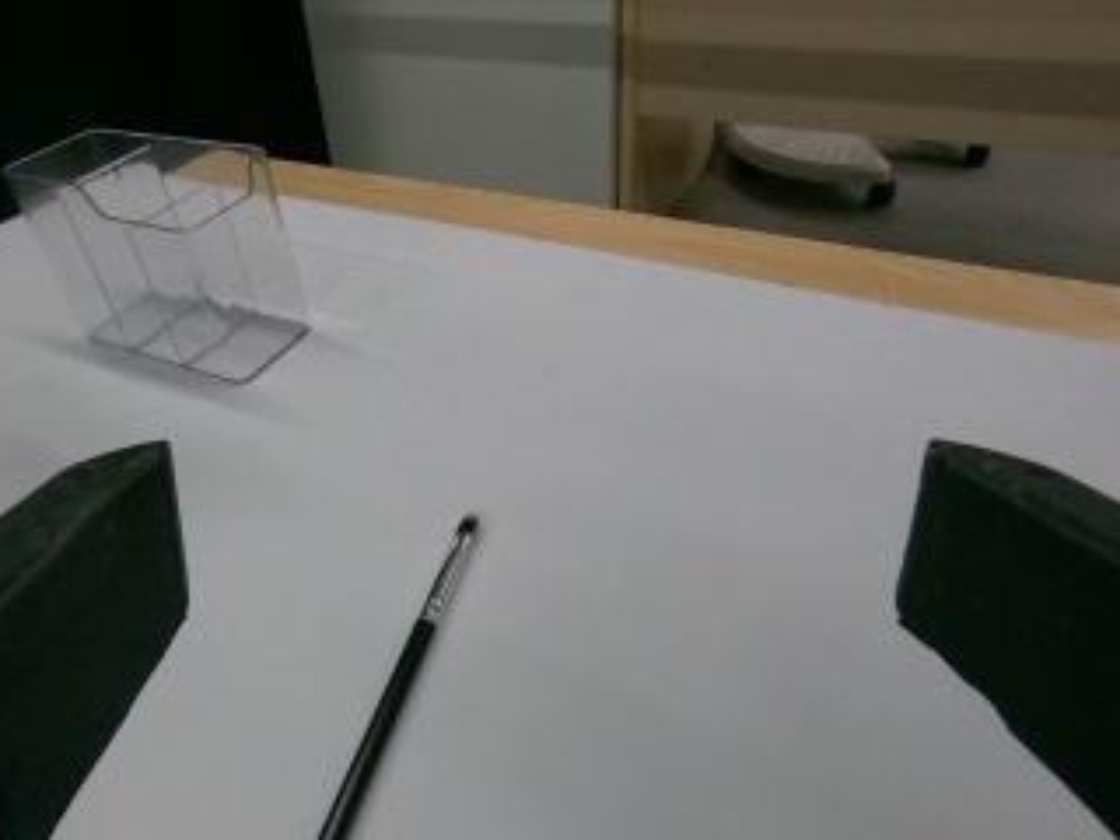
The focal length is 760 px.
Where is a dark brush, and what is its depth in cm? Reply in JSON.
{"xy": [407, 673], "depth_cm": 24.6}
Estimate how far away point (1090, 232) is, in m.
1.547
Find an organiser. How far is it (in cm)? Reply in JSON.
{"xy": [166, 253], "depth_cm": 34.3}
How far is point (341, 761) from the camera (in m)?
0.229
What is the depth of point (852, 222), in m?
1.685
